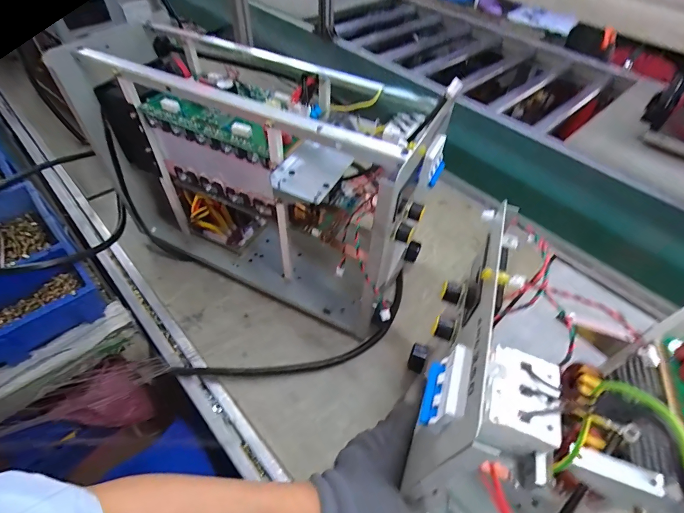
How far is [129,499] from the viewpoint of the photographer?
0.322 metres

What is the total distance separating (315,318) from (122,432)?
1.516 ft

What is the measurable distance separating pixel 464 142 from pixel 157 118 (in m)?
0.706

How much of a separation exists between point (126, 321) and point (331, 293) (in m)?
0.302

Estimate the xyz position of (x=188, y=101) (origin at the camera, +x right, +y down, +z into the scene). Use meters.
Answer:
(-0.190, -0.191, 0.445)

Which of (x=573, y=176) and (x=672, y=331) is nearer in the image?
(x=672, y=331)

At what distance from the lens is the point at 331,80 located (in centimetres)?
45.4

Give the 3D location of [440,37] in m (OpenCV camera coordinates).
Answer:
(0.424, -0.941, 1.546)

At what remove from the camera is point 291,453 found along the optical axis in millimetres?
451

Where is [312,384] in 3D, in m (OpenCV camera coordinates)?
(-0.042, 0.182, 0.510)

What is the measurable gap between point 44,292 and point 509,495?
674mm

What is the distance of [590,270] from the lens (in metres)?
0.667

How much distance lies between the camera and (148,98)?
0.479m

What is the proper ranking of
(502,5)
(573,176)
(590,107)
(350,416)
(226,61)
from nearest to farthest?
(350,416) < (226,61) < (573,176) < (590,107) < (502,5)

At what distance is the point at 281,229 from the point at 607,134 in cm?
97.0

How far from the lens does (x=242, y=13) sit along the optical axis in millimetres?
979

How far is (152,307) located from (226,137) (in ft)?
1.035

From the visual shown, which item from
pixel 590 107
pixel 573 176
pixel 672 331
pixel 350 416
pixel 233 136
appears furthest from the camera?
pixel 590 107

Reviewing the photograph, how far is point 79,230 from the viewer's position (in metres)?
0.674

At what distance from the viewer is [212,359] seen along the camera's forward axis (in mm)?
529

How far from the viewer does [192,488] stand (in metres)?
0.338

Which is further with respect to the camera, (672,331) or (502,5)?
(502,5)
